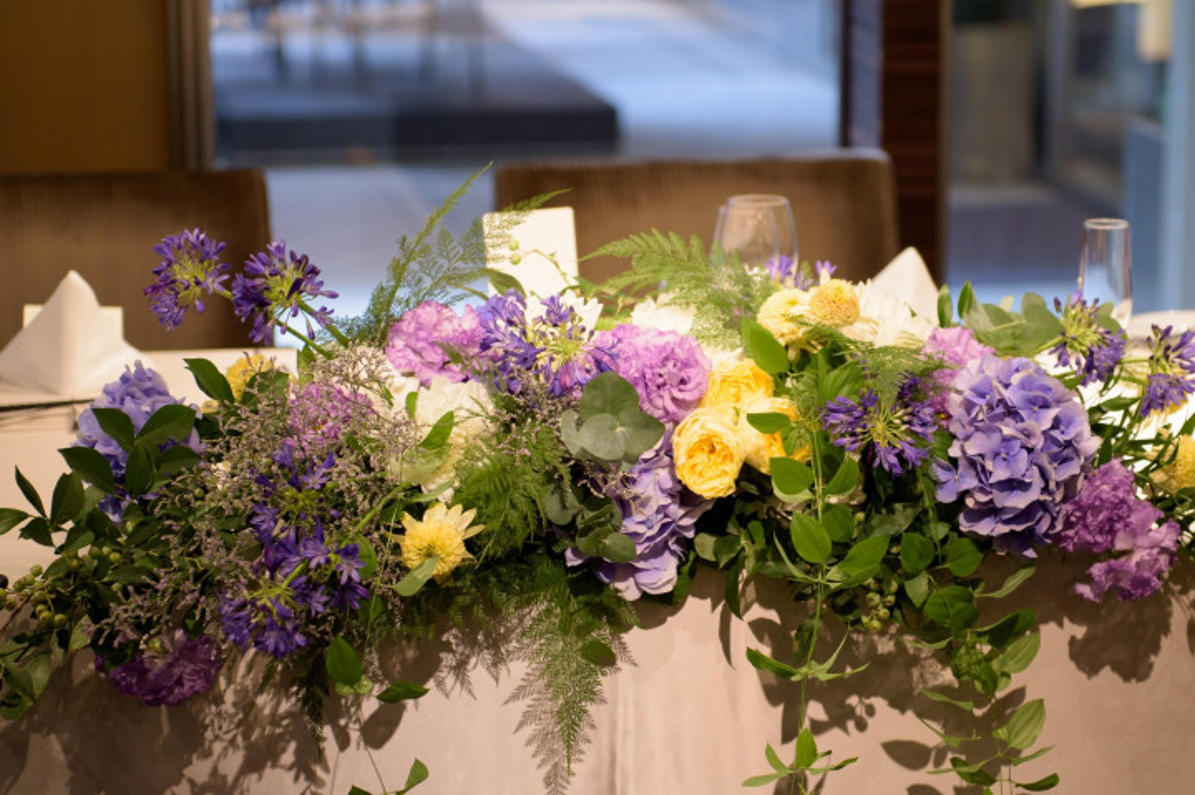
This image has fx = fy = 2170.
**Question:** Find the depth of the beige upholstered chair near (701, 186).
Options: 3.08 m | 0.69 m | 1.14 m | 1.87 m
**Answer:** 3.08 m

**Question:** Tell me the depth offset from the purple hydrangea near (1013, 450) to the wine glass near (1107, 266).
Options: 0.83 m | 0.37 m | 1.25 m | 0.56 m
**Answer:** 0.56 m

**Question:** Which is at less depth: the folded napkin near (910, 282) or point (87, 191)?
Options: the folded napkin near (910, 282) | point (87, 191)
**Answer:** the folded napkin near (910, 282)

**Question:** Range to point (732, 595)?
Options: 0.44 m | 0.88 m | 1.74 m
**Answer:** 1.74 m

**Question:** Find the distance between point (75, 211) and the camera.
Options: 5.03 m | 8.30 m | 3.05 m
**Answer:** 3.05 m

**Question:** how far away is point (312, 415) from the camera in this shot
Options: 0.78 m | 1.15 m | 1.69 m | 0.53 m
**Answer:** 1.69 m

